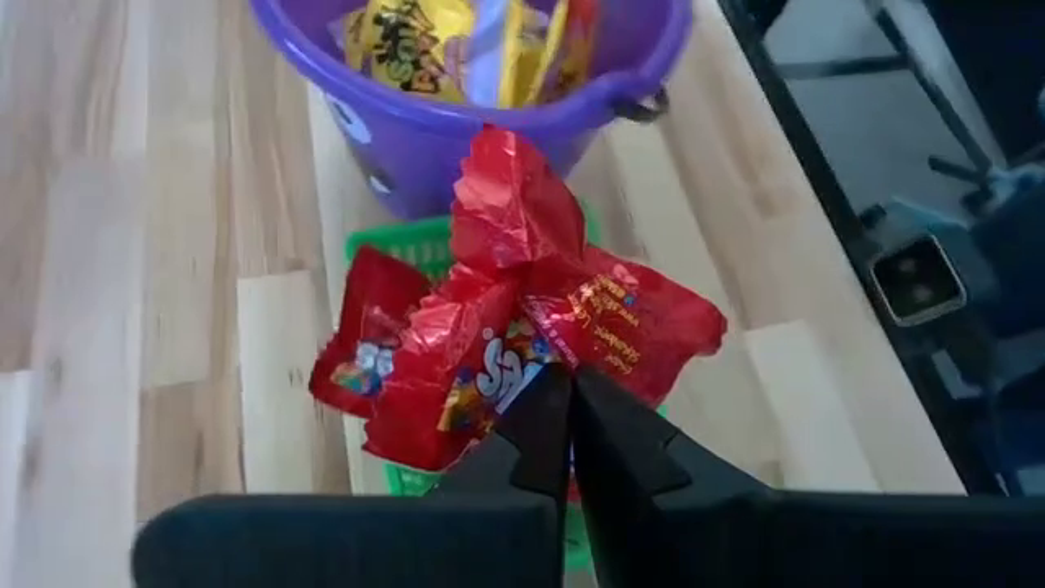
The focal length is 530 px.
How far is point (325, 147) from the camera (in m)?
0.31
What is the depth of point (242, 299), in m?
0.27
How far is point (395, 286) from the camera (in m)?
0.21
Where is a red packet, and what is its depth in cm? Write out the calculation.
Position in the image: (386, 286)
Endpoints: (333, 405), (397, 260)
Apparent span = sqrt((397 - 333)**2 + (405 - 260)**2) = 158 px
Actual span ~ 6.4 cm
Depth = focal length * actual span / apparent span = 530 * 6.4 / 158 = 21.5 cm
